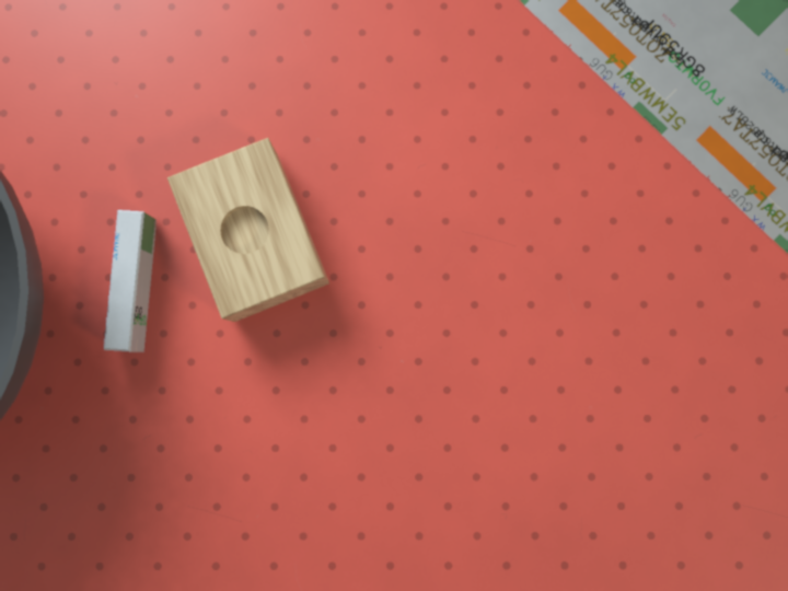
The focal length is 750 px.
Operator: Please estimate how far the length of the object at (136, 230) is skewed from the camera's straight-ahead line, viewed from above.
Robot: 4 degrees
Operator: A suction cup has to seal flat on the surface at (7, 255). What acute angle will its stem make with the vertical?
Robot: 38 degrees
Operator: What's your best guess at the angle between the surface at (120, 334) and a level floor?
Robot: 0 degrees
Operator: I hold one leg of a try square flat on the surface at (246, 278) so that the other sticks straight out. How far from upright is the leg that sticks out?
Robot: 0 degrees
